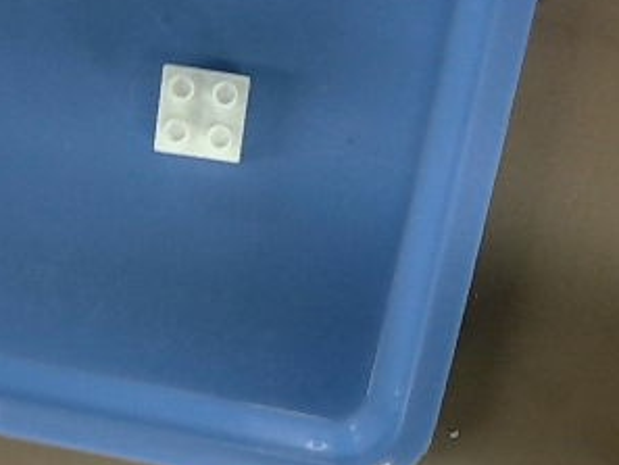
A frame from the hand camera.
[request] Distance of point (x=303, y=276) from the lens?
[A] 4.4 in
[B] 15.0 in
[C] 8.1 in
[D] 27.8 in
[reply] B
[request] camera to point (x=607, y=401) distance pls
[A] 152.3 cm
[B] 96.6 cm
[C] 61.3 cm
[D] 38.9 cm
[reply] D
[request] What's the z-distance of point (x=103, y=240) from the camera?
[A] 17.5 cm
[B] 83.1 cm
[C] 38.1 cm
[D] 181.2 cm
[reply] C
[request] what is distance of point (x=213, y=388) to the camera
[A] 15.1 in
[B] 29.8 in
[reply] A
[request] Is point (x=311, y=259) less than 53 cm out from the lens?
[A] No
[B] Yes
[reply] B
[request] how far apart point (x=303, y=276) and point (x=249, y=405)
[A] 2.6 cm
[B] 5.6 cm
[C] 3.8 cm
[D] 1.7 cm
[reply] B
